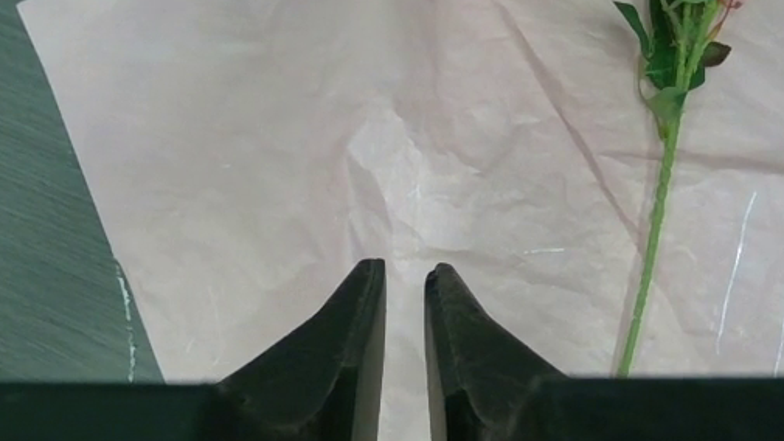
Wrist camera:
How far am I from the paper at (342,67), measured at the fingertips?
A) 0.13 meters B) 0.03 meters C) 0.06 meters D) 0.27 meters
D) 0.27 meters
How far am I from the long stem at (671,134), measured at the fingertips?
A) 0.09 meters B) 0.27 meters C) 0.13 meters D) 0.19 meters
B) 0.27 meters
